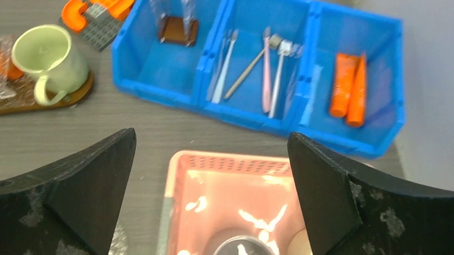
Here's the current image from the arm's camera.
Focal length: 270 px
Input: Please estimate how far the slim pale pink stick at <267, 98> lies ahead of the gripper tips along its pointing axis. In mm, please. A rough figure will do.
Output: roughly 250 mm
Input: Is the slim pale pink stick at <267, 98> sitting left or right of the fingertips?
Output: right
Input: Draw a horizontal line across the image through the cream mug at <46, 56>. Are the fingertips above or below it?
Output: below
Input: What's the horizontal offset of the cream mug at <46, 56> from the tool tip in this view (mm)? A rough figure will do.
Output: left 292 mm
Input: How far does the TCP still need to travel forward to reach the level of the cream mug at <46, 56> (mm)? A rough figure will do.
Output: roughly 280 mm
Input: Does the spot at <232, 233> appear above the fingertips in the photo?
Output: no
